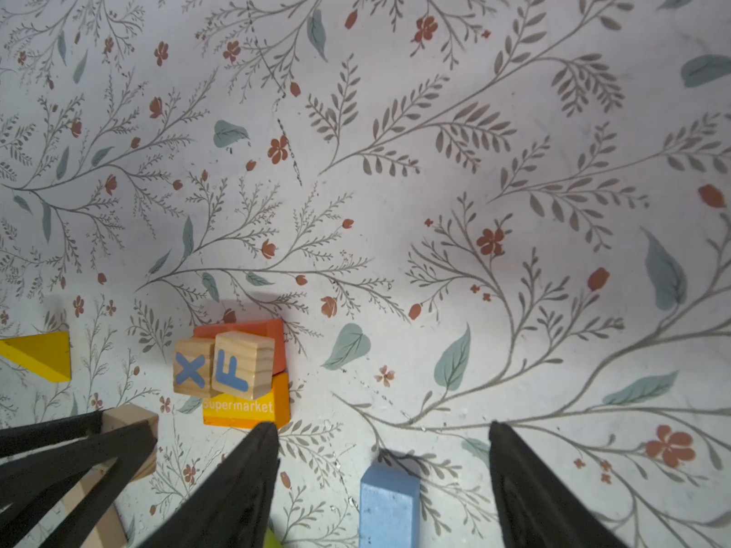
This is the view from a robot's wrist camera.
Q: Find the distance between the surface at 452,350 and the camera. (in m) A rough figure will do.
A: It's roughly 0.16 meters from the lens.
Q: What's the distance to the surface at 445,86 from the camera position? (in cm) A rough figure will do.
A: I'd say 16 centimeters.
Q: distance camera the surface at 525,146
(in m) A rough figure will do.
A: About 0.14 meters.
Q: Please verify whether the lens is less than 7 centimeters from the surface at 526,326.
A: no
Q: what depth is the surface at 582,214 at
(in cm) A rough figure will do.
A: 13 centimeters or so.
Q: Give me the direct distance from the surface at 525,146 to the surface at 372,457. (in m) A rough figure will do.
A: Close to 0.17 meters.
